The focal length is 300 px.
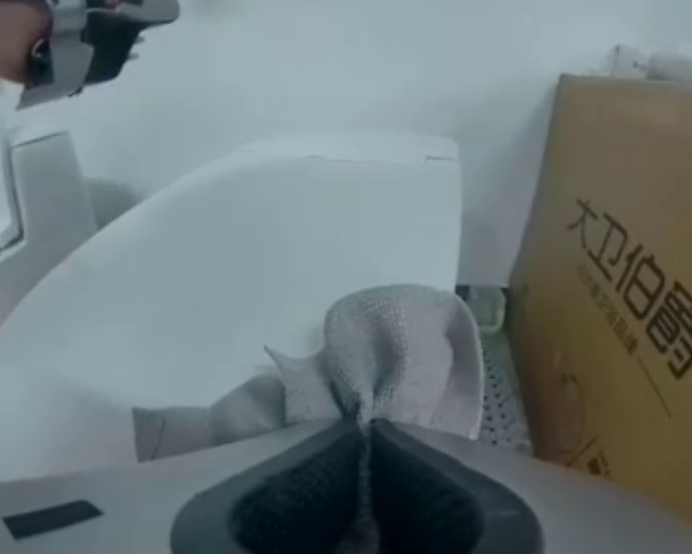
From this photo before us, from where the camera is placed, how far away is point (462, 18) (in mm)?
478

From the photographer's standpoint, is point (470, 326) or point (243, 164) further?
point (243, 164)

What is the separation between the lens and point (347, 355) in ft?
0.386

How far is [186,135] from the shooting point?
0.764 m

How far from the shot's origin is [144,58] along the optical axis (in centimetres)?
64.7

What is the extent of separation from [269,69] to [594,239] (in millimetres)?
766

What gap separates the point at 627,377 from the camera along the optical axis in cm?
27.5

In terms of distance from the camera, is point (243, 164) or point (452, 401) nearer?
point (452, 401)

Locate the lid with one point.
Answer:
[221,288]

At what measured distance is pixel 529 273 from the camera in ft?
2.132

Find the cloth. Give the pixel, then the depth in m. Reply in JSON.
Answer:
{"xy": [395, 347], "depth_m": 0.119}

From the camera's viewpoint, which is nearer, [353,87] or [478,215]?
[353,87]

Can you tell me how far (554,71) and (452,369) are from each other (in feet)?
2.401

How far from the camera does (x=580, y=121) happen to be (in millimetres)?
411

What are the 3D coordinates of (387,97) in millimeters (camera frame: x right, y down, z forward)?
(91, -408, 612)

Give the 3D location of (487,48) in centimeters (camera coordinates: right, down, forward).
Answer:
(29.6, -48.8, 50.0)

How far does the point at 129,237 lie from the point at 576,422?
2.150 feet

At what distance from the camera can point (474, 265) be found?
2.647 ft

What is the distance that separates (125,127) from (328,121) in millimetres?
684
